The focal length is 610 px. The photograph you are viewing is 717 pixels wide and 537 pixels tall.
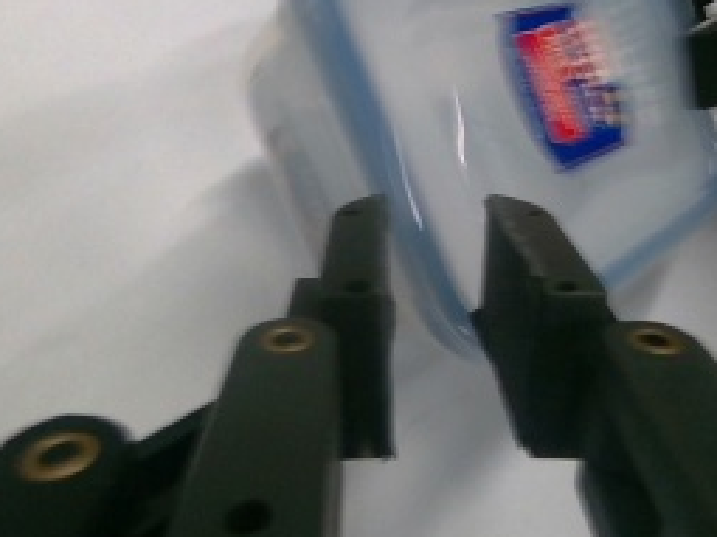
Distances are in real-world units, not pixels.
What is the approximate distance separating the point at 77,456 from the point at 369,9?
9.5 centimetres

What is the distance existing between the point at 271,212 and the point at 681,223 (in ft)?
0.381

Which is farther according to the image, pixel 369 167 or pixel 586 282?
pixel 369 167

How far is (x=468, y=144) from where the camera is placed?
128 millimetres

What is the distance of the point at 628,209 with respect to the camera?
0.159 metres

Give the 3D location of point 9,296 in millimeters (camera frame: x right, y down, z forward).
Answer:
(-72, 6, 130)

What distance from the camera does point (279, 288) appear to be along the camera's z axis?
153 millimetres

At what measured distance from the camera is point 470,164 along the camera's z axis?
128 millimetres

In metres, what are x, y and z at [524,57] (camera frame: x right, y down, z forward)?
(0.041, -0.052, 0.146)

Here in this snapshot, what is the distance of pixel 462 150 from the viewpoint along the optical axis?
0.127m

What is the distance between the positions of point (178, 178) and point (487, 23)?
0.284 feet

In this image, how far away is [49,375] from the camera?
12.4 cm

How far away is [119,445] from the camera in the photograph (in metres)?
0.062

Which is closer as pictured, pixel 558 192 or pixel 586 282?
pixel 586 282

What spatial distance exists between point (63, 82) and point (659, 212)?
165 mm

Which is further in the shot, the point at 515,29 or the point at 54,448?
the point at 515,29

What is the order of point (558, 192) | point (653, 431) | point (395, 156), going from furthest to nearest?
point (558, 192) > point (395, 156) > point (653, 431)

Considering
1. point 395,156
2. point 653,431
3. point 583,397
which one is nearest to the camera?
point 653,431

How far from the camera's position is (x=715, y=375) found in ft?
0.214

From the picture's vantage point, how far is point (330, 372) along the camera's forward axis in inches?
2.70

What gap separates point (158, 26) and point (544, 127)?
0.121 meters

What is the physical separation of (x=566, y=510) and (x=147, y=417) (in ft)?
0.328

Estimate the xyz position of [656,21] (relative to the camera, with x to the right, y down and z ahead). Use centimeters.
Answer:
(8.5, -7.1, 16.8)
